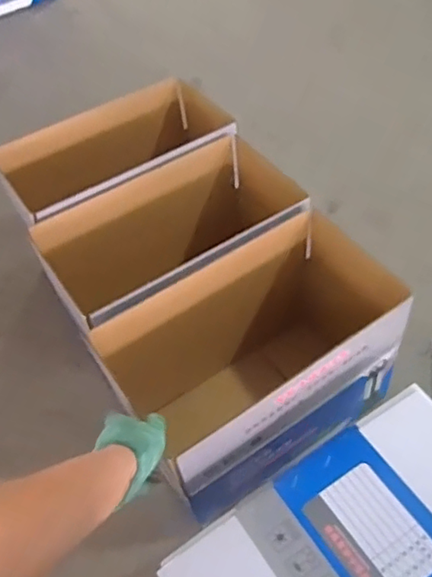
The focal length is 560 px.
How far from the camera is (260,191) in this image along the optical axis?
1.09 m

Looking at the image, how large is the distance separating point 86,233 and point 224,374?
1.125ft

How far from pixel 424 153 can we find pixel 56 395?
0.98 m

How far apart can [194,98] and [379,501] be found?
2.881 ft

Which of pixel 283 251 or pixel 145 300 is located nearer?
pixel 145 300

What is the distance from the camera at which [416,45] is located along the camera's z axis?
5.455 ft

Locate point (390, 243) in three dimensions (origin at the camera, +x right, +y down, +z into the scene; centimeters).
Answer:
(42.1, -10.6, 134.8)

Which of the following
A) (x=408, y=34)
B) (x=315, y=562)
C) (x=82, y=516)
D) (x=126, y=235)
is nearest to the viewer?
(x=82, y=516)

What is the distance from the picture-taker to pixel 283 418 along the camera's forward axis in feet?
2.43

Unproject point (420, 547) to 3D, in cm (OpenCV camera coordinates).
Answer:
(22.9, 28.9, 58.3)

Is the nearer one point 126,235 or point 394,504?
point 394,504

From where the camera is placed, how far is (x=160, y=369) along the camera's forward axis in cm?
91.1

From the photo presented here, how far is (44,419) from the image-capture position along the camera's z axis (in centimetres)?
105.5

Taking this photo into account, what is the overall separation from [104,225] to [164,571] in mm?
592

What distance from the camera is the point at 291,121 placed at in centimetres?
144.7

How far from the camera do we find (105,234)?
100.5 centimetres

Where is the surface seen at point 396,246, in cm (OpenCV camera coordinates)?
(43.4, -9.9, 133.9)

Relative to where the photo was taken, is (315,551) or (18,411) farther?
(18,411)

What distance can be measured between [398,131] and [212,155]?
560 mm

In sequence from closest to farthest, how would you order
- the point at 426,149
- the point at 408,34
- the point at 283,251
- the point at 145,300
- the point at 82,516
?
1. the point at 82,516
2. the point at 145,300
3. the point at 283,251
4. the point at 426,149
5. the point at 408,34

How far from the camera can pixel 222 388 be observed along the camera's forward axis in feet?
3.36

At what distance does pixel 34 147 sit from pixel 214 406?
0.59 meters

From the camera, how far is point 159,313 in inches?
32.82
